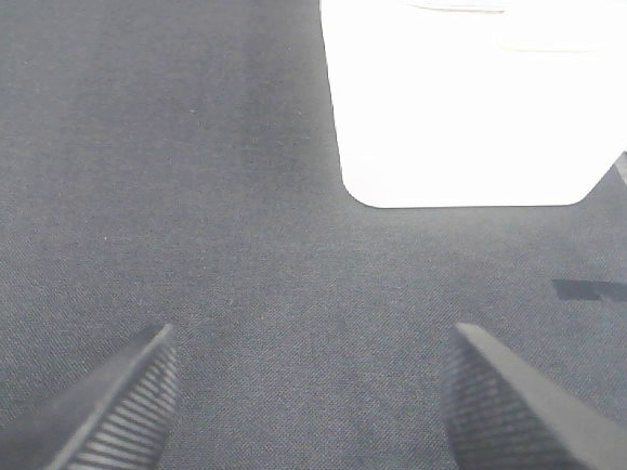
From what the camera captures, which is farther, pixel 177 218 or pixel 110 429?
pixel 177 218

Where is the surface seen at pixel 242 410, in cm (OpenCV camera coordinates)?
(-4.5, 11.1, 34.6)

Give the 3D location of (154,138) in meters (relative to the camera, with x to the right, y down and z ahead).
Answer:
(-0.147, -0.090, 0.500)

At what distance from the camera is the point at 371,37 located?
322 millimetres

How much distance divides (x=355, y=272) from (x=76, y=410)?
0.340m

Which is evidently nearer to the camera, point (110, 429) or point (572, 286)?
point (110, 429)

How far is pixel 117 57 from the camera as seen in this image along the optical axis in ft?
1.880

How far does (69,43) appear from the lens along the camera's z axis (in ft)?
1.916

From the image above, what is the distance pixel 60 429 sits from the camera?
7.6 cm

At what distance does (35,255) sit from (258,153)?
200 millimetres

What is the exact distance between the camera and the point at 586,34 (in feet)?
1.002

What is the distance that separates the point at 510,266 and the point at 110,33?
1.593 feet

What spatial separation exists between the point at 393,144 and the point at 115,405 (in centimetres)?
32.6

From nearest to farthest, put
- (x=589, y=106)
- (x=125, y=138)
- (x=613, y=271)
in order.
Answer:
(x=589, y=106), (x=613, y=271), (x=125, y=138)

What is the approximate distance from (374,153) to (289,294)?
121 mm

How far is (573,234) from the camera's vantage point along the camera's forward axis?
0.446 m

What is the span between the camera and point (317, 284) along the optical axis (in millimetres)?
407

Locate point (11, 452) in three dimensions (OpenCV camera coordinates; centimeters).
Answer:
(-3.8, 2.8, 7.0)

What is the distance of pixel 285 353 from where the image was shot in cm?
37.1

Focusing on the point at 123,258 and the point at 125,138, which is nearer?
the point at 123,258

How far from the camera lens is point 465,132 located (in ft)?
1.235

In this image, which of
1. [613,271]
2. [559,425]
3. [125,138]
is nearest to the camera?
[559,425]

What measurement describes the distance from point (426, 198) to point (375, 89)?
12.4cm
